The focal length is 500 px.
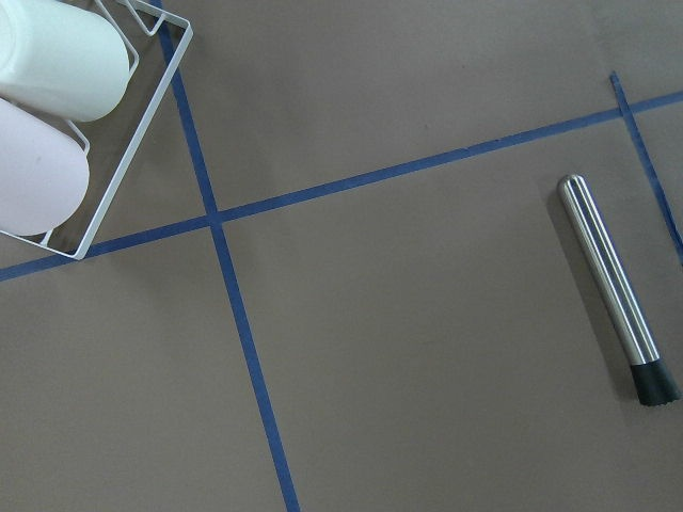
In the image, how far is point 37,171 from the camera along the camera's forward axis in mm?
290

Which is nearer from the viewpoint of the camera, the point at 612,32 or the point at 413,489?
the point at 413,489

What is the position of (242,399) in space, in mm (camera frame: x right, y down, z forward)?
(-81, 114, 404)

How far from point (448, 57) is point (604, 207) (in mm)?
202

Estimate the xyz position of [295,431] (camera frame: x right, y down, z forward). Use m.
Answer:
(-0.038, 0.141, 0.404)

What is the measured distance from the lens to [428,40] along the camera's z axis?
469 mm

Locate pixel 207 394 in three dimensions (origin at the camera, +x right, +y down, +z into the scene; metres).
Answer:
(-0.109, 0.110, 0.402)

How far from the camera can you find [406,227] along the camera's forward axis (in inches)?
17.29

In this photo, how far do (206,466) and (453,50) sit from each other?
1.401 ft

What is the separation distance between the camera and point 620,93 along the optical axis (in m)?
0.480

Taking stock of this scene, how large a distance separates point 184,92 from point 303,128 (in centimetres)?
11.0

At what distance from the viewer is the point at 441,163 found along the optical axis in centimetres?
45.1

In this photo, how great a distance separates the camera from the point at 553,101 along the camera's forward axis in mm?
472

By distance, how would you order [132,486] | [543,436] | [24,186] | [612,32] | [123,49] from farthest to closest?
[612,32]
[543,436]
[132,486]
[123,49]
[24,186]

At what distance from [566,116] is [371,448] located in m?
0.352

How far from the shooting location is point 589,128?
1.546 ft

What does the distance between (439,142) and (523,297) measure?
0.158 m

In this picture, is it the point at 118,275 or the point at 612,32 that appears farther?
the point at 612,32

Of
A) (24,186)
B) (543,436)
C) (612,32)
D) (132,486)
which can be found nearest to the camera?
(24,186)

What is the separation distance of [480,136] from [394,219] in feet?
0.378

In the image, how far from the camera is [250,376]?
1.337 feet

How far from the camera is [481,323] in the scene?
17.04 inches
